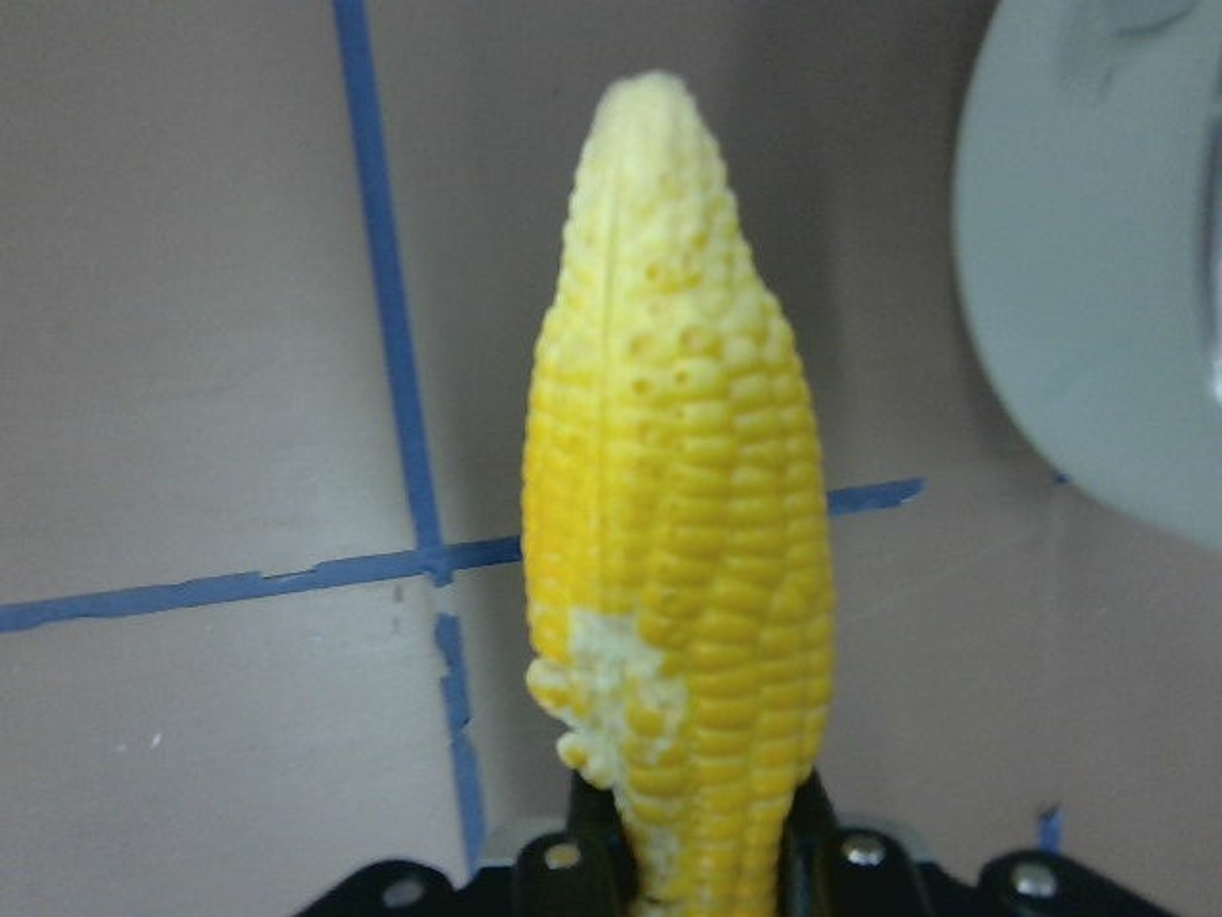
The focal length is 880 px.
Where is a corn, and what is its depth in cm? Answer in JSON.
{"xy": [676, 511], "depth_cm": 11.6}
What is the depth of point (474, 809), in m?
0.366
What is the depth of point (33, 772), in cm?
34.8
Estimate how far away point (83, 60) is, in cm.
29.1
